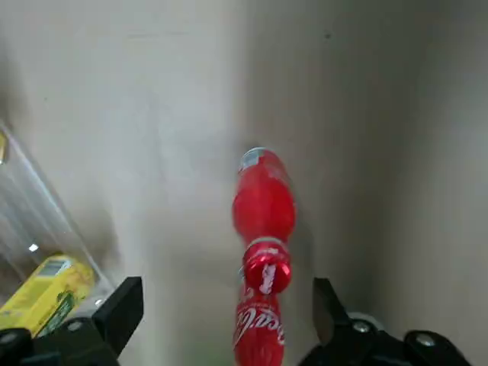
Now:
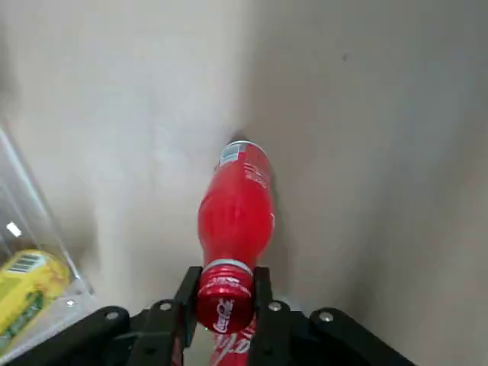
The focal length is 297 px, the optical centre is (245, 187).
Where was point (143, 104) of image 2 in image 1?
[143, 103]
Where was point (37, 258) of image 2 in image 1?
[63, 261]
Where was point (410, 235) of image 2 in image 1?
[416, 200]
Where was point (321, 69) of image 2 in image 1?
[307, 47]
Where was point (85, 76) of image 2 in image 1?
[87, 84]
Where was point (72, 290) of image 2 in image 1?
[98, 290]
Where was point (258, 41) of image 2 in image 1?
[243, 29]
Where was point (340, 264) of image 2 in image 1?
[350, 236]
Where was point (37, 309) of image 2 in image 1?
[69, 308]
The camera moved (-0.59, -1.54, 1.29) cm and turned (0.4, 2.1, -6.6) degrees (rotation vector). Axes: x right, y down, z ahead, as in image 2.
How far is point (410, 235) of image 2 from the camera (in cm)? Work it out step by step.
Same point in image 1: (416, 200)
Lens distortion: small
With the camera's turn undone = (416, 200) rotated by (-0.4, -2.1, 6.6) degrees = (399, 220)
Disparity in y = 220 − 235 = -15 px
Pixels from centre = 220 − 187 = 33 px
Depth = (focal length × move down − pixels from centre × move ahead) / disparity = (297 × (-1.54) − 33 × 1.29) / (-15) = (-457.38 − 42.57) / (-15) = -499.95 / (-15) = 33.3 cm
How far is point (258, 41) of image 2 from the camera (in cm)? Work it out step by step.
Same point in image 1: (243, 29)
Lens distortion: small
With the camera's turn undone = (243, 29) rotated by (-0.4, -2.1, 6.6) degrees = (250, 32)
Disparity in y = 32 − 41 = -9 px, too small to triangulate
Depth ≈ 26.9 cm
